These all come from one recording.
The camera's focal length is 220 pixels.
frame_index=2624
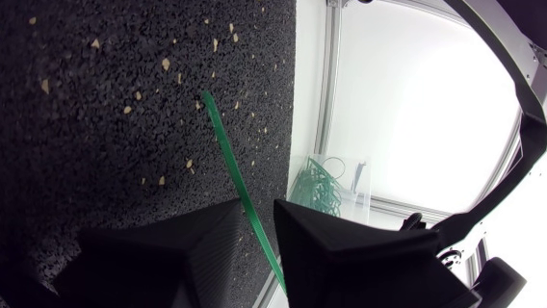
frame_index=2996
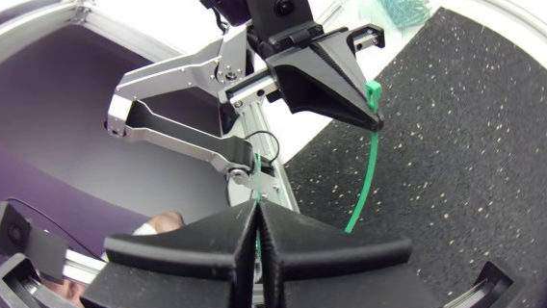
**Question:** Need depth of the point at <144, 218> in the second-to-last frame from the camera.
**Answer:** About 9.1 cm from the camera.

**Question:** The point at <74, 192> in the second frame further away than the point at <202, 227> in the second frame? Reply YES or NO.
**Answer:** YES.

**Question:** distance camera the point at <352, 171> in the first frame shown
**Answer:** 52.8 cm, roughly.

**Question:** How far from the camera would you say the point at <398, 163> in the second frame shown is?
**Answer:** I'd say 33.4 cm.

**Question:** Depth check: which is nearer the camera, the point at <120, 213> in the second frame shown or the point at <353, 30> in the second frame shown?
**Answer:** The point at <353, 30> in the second frame shown is closer to the camera.

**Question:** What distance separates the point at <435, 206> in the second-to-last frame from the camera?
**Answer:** Estimated at 69.5 cm.

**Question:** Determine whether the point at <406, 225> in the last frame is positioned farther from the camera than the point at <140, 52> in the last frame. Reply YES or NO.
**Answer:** NO.

